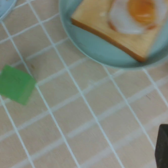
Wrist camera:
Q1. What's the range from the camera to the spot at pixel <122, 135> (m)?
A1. 0.297 m.

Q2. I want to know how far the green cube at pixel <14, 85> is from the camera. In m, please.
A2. 0.278 m.

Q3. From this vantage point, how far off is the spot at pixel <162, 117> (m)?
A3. 0.305 m.

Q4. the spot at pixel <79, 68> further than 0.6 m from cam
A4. Nope.

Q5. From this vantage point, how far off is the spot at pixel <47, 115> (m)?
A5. 0.303 m.

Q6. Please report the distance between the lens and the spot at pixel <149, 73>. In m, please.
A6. 0.323 m.

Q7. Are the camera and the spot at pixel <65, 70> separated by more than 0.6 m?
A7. Nope.

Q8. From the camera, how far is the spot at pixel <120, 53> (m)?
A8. 0.328 m.

